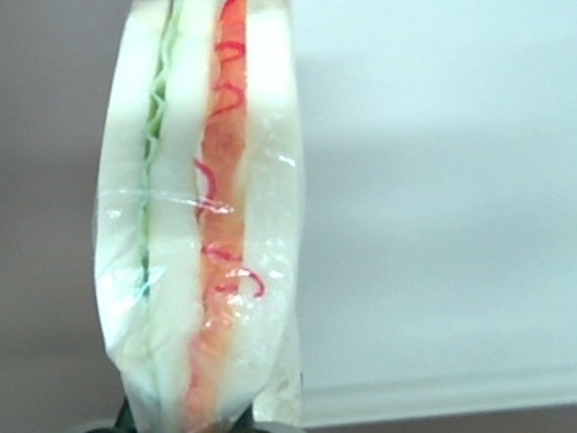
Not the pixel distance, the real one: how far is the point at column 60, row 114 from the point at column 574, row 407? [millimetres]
around 343 millimeters
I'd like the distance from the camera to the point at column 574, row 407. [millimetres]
around 386 millimeters
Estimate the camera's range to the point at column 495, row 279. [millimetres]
around 351 millimeters
